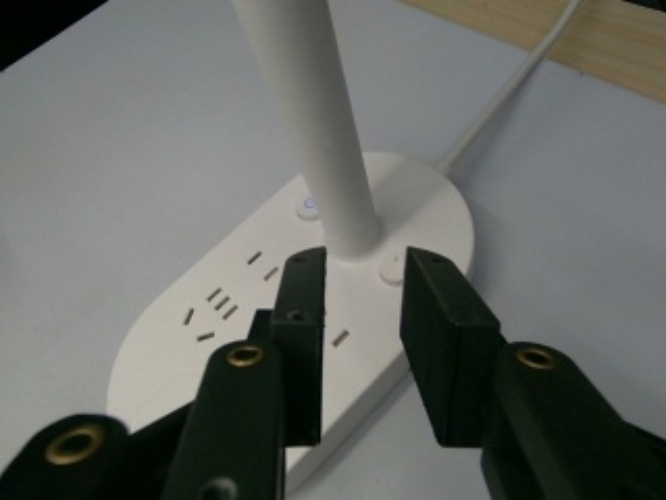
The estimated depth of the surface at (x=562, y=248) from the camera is 0.211 meters.
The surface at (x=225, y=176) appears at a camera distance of 0.280 meters.
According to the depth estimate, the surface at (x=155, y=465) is 0.062 meters from the camera.
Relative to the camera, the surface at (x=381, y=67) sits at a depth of 0.300 meters.
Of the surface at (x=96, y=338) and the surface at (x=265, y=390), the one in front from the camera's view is the surface at (x=265, y=390).
